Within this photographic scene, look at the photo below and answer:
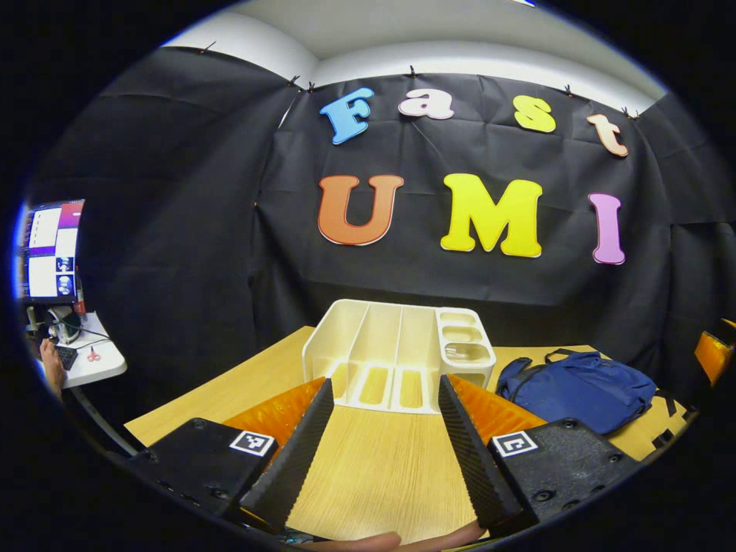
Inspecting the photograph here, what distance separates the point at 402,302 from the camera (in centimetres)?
77.1

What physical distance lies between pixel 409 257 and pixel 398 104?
0.725 meters

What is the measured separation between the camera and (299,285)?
0.847 m

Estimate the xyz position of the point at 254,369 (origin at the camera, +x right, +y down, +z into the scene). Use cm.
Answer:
(-27.2, 24.5, 48.6)

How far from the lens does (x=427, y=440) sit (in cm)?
28.8

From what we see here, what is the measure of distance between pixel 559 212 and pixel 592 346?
580 millimetres

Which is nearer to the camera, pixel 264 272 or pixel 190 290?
pixel 190 290

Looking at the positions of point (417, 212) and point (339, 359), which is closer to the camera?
point (339, 359)

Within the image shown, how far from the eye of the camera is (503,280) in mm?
681

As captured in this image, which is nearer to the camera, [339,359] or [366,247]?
[339,359]

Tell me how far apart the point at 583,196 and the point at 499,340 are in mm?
657

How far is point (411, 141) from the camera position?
745 millimetres

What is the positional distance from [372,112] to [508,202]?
2.202ft

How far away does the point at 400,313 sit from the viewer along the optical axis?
1.814ft

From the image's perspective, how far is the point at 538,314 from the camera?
0.645 meters

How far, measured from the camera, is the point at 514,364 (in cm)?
52.8

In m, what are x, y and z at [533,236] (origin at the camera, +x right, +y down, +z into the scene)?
(0.529, -0.149, 0.645)

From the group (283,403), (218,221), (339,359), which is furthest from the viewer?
(218,221)

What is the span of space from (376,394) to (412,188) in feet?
2.278

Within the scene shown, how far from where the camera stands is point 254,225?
842mm

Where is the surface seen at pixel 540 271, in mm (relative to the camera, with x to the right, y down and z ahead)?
(549, -18, 639)

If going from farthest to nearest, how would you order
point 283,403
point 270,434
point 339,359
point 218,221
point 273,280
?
point 273,280
point 218,221
point 339,359
point 283,403
point 270,434

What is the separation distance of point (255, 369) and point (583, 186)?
117.4 centimetres
